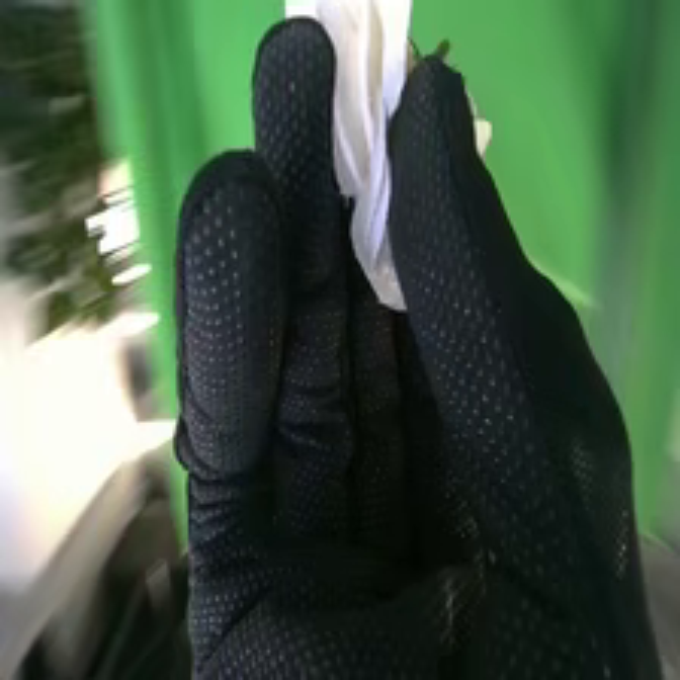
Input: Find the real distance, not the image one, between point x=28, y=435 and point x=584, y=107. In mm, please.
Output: The distance is about 3475mm.
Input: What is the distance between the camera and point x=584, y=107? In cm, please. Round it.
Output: Its depth is about 100cm.
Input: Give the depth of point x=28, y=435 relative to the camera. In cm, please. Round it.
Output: Looks like 251cm.
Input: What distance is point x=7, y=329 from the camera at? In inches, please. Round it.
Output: The camera is 92in from point x=7, y=329.
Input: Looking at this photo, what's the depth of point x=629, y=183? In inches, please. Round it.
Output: About 40in.
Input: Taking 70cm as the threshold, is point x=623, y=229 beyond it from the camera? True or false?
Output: true
